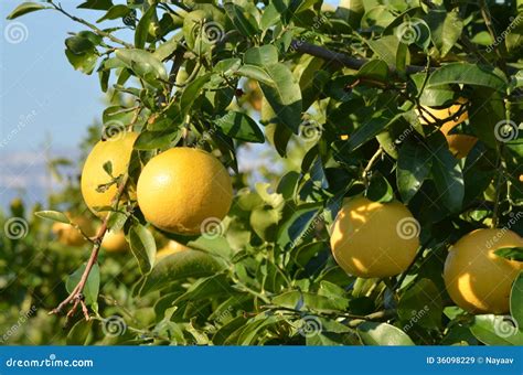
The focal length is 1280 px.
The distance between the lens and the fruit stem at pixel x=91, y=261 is 1.46 m.
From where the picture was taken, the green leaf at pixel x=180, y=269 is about 1.79 m away.
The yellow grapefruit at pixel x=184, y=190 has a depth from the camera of 1.48 m.
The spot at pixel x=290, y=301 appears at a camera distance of 1.63 m.
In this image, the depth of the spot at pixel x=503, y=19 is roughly 1.86 m.
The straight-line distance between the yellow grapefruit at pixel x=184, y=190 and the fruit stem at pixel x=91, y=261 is 0.13 m.
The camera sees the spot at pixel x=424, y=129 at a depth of 1.59 m.
